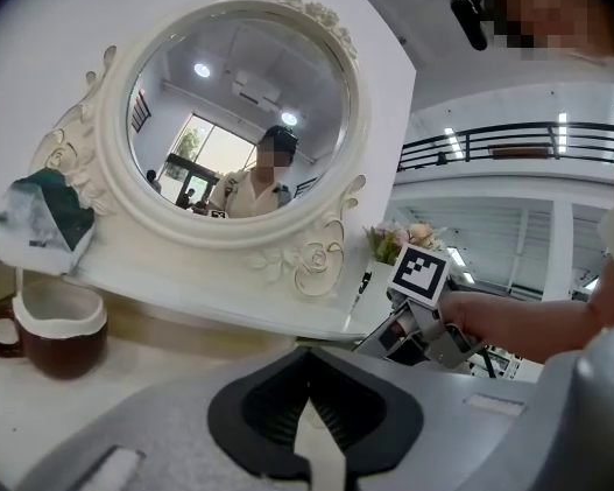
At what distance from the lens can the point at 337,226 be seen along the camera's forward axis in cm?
38.6

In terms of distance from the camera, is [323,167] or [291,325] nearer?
[291,325]

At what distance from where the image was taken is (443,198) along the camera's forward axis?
1.877m

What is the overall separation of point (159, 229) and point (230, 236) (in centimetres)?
11.1

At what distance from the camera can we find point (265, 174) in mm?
329

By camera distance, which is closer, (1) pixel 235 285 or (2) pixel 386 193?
(1) pixel 235 285

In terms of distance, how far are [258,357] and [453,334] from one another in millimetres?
284

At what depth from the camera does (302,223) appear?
0.334 meters

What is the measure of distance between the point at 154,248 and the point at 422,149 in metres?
3.535

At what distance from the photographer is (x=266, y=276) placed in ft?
1.044

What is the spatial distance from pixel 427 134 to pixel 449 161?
1.019 metres

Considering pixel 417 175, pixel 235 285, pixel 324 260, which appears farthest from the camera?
pixel 417 175

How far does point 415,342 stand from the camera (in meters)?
0.197

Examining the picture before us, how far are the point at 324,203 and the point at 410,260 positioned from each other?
208mm

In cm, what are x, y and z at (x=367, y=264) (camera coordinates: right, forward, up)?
(16.3, 45.8, -4.9)

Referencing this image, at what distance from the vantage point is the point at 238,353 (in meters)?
0.237

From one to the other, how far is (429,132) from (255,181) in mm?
3896

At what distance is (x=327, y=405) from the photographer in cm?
7.5

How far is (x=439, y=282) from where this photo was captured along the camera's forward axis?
17.2 centimetres

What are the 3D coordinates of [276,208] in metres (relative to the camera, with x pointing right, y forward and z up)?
(-0.055, 0.318, 0.069)

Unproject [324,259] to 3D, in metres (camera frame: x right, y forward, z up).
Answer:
(0.037, 0.367, -0.029)

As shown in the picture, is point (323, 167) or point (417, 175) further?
point (417, 175)

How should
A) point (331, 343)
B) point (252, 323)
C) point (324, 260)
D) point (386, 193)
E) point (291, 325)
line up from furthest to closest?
point (386, 193), point (324, 260), point (331, 343), point (291, 325), point (252, 323)
